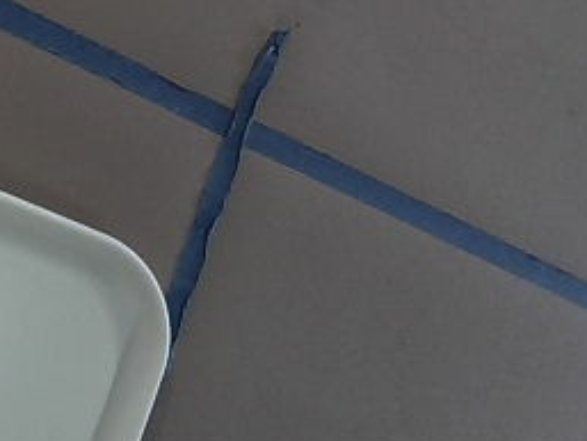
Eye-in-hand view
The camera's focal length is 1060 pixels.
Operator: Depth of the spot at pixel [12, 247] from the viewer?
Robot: ~32.3 centimeters
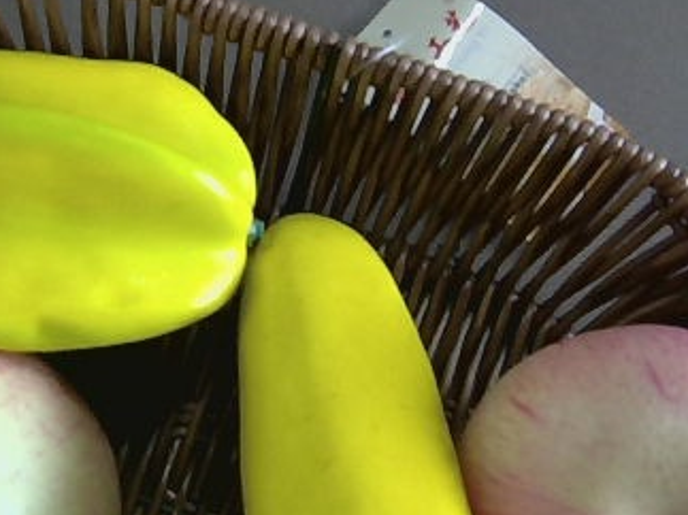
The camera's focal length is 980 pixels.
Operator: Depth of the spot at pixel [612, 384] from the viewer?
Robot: ~18.1 centimeters
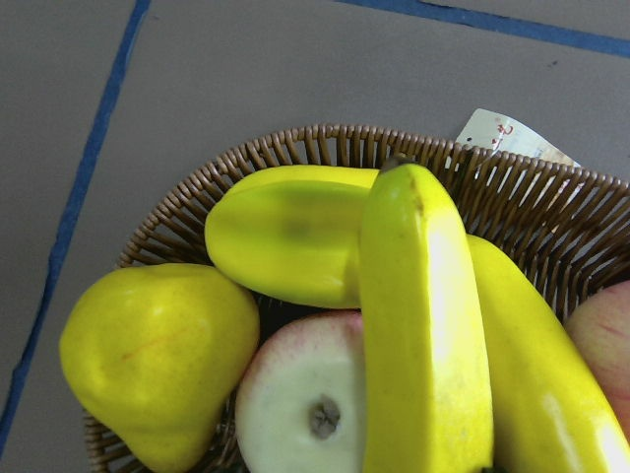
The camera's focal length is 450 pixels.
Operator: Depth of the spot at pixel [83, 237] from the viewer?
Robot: ~25.7 centimeters
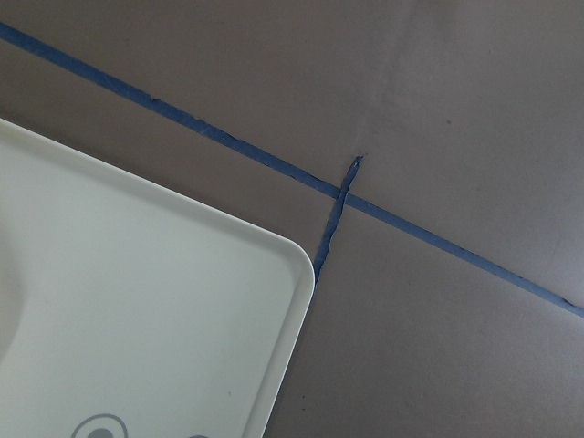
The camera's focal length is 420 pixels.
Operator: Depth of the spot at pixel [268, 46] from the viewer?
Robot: ~33.6 centimeters
